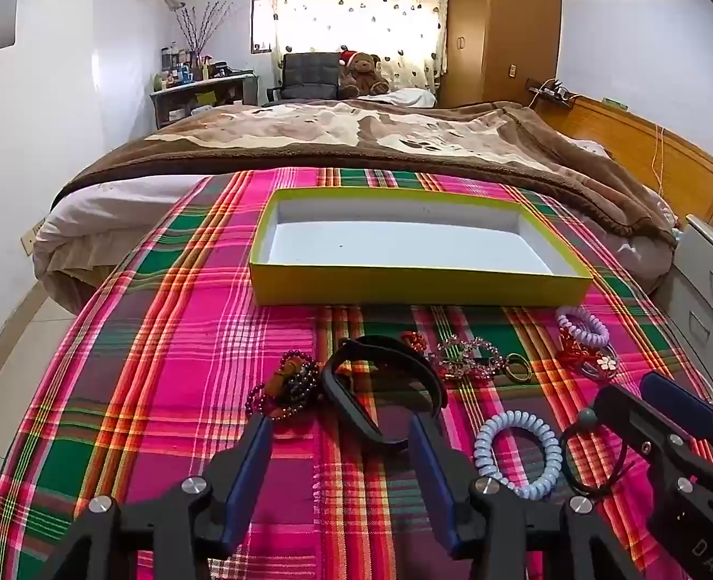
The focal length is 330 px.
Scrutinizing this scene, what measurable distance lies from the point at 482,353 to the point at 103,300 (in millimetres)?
294

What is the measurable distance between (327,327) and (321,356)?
2.6cm

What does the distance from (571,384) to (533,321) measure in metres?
0.062

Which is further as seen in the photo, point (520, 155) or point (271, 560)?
point (520, 155)

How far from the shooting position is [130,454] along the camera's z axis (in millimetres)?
127

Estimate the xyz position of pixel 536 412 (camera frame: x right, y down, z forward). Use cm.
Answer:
(11.0, 6.9, 17.0)

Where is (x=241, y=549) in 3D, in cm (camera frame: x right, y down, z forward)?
(-4.7, 10.7, 10.1)

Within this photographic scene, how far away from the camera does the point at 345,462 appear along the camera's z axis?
0.142m

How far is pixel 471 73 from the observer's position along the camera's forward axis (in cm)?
179.0

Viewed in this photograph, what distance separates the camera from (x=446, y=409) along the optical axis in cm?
16.9

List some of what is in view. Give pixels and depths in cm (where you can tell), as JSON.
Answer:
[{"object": "brown blanket", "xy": [398, 130], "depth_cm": 113.5}, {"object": "purple bead bracelet", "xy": [290, 385]}, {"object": "empty yellow box", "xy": [419, 284], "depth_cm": 22.4}, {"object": "plaid cloth", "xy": [154, 396], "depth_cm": 15.9}, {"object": "black wristband", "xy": [371, 396], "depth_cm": 17.5}]

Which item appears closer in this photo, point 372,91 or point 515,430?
point 515,430

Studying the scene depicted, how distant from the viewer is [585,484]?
0.419 ft

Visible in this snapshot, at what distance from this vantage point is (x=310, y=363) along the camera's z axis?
0.168 meters

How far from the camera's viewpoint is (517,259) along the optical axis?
30.6cm

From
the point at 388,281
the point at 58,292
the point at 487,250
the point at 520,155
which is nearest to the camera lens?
the point at 388,281

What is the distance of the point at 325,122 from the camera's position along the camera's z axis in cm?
112.3

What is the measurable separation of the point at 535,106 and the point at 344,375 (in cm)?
226.3
